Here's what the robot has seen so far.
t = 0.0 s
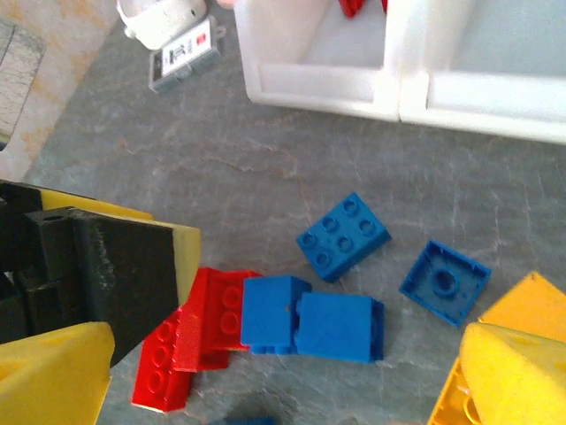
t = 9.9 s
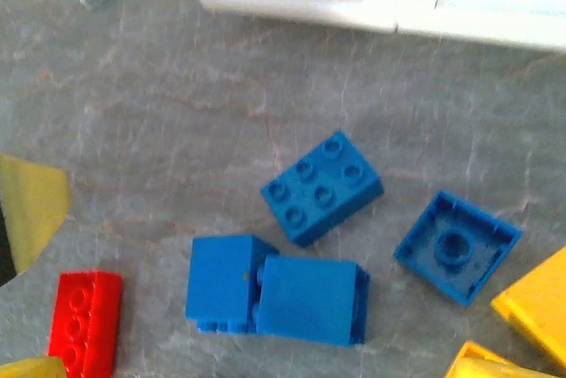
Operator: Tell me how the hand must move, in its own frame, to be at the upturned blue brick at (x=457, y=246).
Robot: 7.6 centimetres to the right, 0.4 centimetres up and 6.0 centimetres forward
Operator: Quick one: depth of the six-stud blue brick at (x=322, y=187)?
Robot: Approximately 17.0 centimetres
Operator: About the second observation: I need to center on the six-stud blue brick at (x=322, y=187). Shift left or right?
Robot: Right
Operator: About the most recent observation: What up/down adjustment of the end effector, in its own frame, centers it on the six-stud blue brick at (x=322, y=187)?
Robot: 1.6 centimetres up
